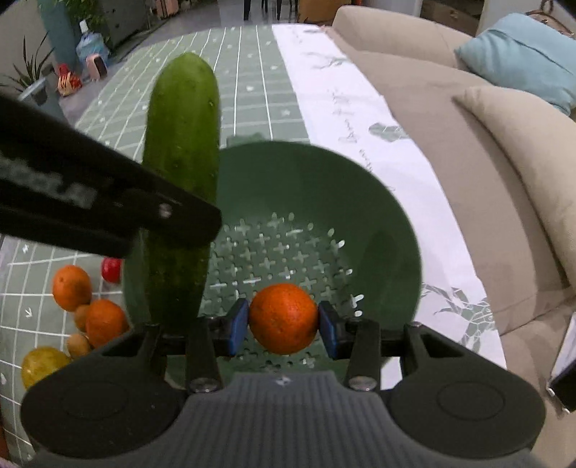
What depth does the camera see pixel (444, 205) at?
28.2 centimetres.
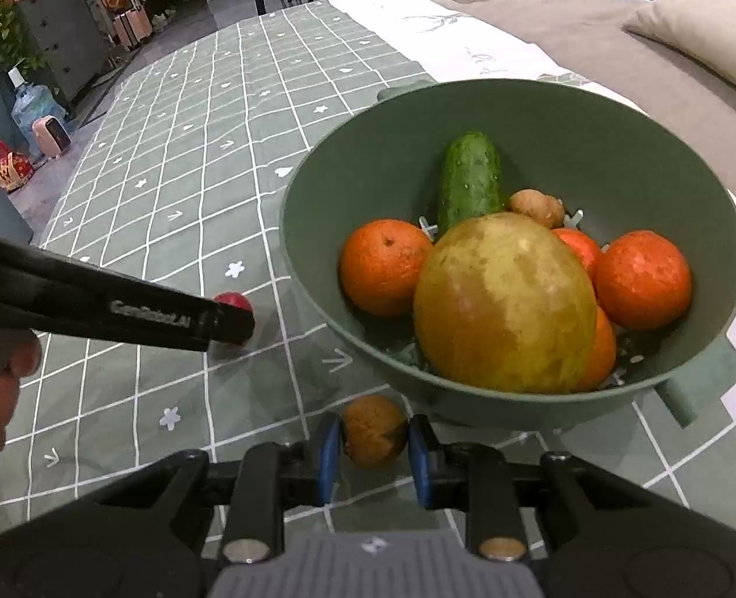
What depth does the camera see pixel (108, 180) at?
42.3 centimetres.
